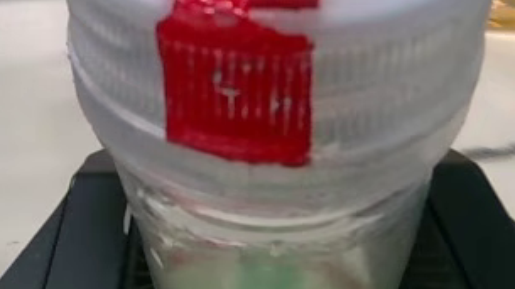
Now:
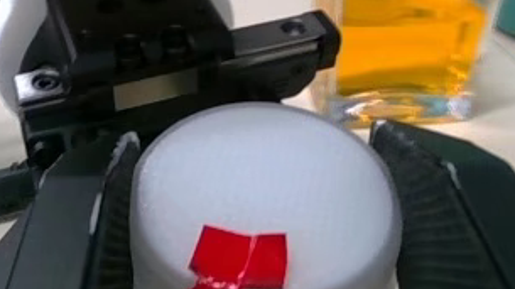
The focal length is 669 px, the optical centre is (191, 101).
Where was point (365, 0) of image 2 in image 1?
out of view
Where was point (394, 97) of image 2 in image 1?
out of view
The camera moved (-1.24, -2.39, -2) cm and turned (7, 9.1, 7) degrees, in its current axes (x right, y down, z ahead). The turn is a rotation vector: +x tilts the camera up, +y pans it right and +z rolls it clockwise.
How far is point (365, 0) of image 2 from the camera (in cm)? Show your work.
Match in image 1: out of view, so can't triangulate
Estimated depth ≈ 34.8 cm
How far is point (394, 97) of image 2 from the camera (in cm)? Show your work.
Match in image 1: out of view, so can't triangulate
Estimated depth ≈ 38.4 cm
